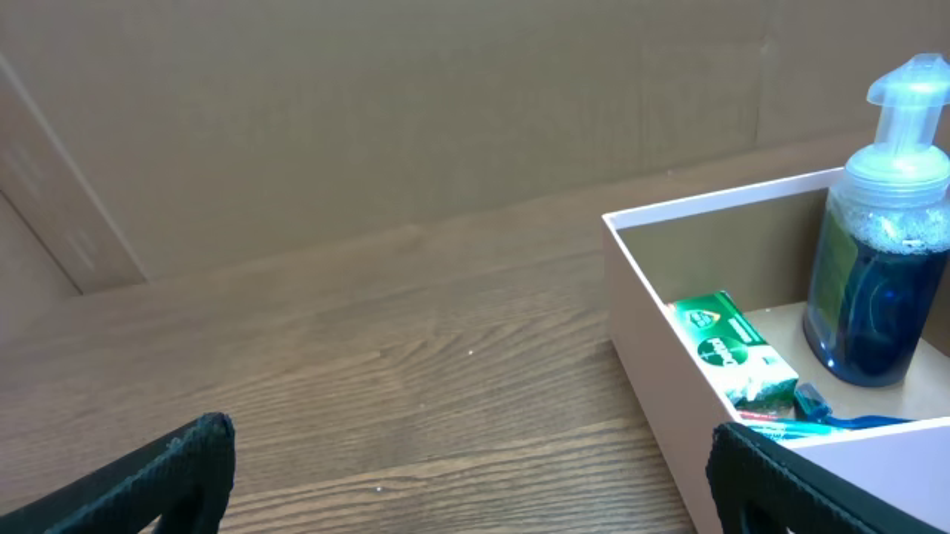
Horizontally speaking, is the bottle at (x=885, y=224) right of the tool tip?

Yes

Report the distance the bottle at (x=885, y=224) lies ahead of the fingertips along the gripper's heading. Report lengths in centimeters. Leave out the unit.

15.5

